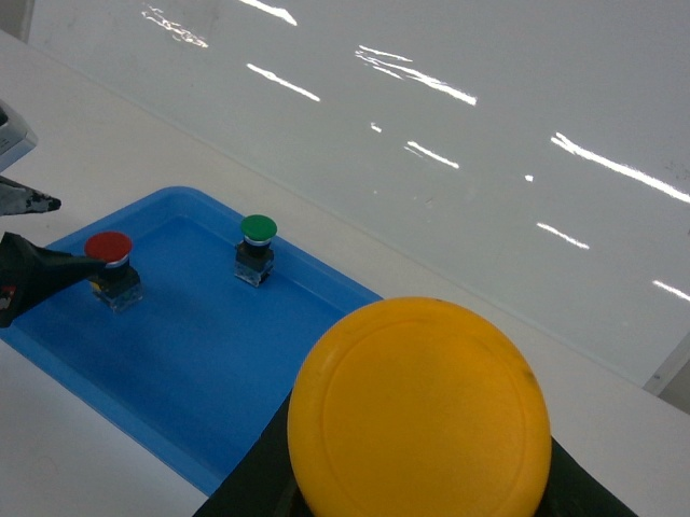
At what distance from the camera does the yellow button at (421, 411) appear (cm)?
About 6.4 cm.

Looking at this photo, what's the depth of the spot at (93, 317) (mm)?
About 401 mm.

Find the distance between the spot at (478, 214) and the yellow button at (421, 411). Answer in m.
About 0.538 m.

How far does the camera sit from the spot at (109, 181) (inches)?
About 21.8 in.

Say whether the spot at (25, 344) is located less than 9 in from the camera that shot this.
No.

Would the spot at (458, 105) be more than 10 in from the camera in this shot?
Yes.

